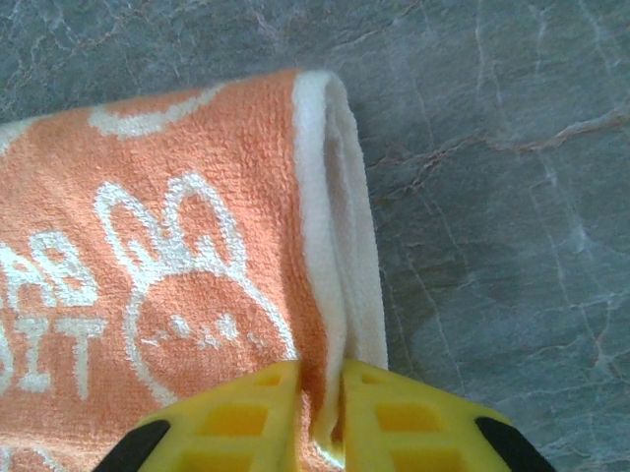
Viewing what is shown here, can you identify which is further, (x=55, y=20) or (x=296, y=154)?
(x=55, y=20)

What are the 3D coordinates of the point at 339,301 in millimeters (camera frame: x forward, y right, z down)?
(81, 4, 14)

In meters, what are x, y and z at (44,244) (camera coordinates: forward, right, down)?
(0.105, -0.075, 0.003)

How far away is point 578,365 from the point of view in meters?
0.090

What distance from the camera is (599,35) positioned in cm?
7.7

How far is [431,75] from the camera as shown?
87mm

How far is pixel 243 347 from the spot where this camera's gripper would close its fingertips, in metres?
0.020

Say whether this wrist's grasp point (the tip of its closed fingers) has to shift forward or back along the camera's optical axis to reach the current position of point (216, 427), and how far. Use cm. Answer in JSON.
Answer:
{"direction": "back", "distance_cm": 2.3}

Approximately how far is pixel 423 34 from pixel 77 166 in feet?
0.287

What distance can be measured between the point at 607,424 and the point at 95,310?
0.136m

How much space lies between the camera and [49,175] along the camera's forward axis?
0.315 feet

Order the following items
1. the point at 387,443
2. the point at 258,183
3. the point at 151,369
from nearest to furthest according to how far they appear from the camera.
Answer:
the point at 387,443, the point at 258,183, the point at 151,369

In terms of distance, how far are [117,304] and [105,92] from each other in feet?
0.197

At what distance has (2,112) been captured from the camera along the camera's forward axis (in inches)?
4.71

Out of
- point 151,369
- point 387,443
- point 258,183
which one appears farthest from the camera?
point 151,369

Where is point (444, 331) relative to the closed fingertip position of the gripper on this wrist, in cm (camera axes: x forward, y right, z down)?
(0.3, 3.1, -1.0)

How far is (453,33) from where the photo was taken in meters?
0.084

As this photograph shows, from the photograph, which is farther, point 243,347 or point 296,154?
point 243,347

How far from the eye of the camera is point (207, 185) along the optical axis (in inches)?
3.27

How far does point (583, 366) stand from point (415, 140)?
0.217 ft

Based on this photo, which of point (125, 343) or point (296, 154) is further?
point (125, 343)

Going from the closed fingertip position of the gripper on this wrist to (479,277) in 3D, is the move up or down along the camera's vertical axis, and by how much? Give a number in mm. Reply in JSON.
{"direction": "up", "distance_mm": 24}

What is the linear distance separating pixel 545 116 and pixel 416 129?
0.027 metres

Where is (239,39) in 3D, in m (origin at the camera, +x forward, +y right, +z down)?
(0.096, -0.020, -0.049)

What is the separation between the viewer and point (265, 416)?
68 millimetres

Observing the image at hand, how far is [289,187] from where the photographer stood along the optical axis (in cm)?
7.6
